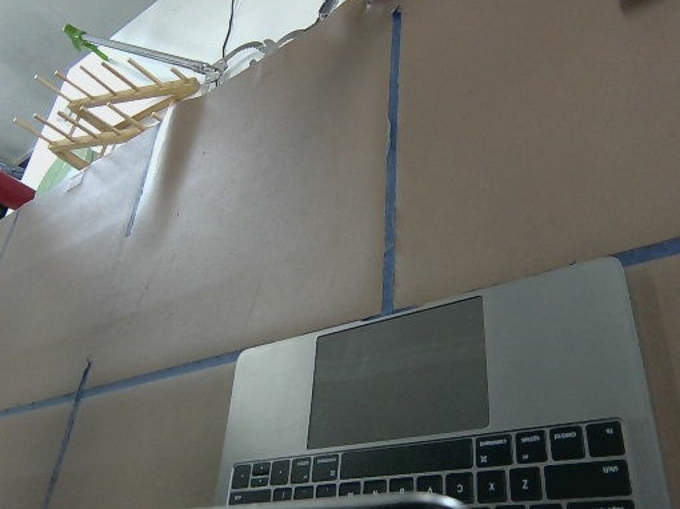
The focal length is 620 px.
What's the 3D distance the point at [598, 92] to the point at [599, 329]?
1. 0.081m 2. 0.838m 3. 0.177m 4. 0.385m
3

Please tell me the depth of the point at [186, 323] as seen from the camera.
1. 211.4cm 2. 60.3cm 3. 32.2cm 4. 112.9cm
2

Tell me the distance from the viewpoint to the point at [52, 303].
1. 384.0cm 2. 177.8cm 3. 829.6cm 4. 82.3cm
4

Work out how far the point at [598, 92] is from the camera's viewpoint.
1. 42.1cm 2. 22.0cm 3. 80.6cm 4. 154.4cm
1

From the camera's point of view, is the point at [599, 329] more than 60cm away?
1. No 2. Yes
1

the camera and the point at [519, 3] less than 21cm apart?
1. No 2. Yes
1

